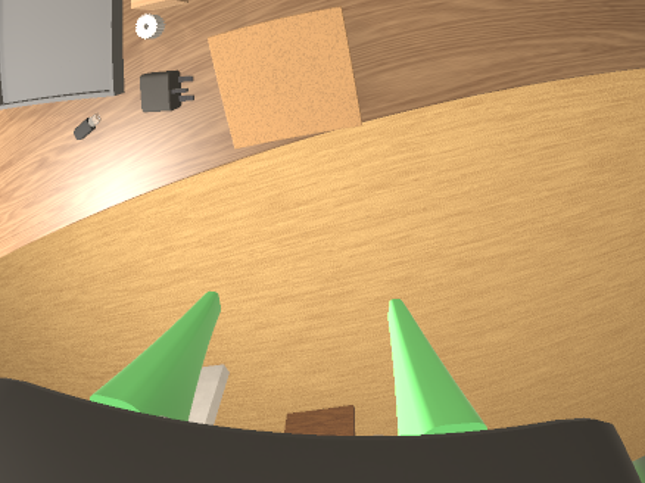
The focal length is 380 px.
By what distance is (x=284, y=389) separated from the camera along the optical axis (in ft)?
6.570

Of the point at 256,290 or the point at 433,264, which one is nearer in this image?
the point at 433,264

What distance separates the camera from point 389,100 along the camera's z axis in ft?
1.244

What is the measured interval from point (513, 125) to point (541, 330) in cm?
110.9

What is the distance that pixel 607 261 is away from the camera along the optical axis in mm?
1486

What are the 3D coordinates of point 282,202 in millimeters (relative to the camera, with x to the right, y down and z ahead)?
(-157, -151, 1449)

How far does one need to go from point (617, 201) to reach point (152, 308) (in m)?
2.305

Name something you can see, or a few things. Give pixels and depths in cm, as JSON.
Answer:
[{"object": "plug", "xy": [164, 90], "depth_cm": 35.3}, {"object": "gear", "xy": [149, 27], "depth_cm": 33.0}, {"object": "tray", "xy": [58, 12], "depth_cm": 32.9}, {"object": "box", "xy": [286, 77], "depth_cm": 30.9}]

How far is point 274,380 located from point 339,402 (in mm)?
400

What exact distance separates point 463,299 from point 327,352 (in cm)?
71.2

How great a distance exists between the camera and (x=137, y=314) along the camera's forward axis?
180.5cm

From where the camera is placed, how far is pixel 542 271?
1.534 meters

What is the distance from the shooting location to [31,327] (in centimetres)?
198.7

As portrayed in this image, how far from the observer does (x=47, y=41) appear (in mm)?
347

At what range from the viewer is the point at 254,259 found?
1.586 m

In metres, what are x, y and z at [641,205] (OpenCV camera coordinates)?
(1.505, -0.165, 1.328)

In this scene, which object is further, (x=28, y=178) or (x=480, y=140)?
(x=480, y=140)
